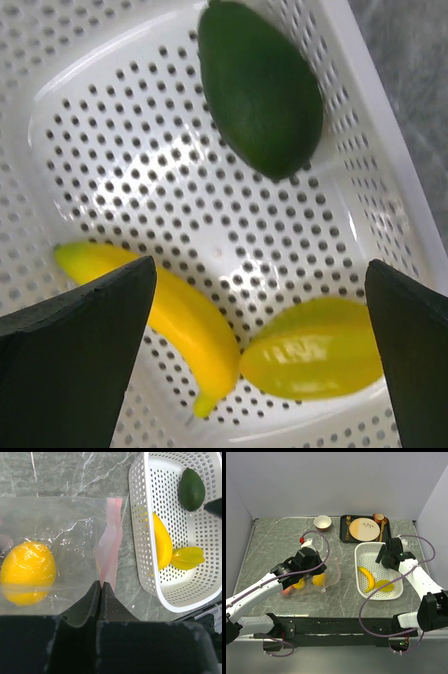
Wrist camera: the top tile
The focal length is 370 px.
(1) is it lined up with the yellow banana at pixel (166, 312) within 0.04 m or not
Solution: No
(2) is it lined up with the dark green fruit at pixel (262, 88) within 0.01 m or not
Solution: No
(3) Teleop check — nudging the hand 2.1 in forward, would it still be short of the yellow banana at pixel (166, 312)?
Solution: No
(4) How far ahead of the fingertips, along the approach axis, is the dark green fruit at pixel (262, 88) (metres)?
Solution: The dark green fruit at pixel (262, 88) is 0.084 m ahead.
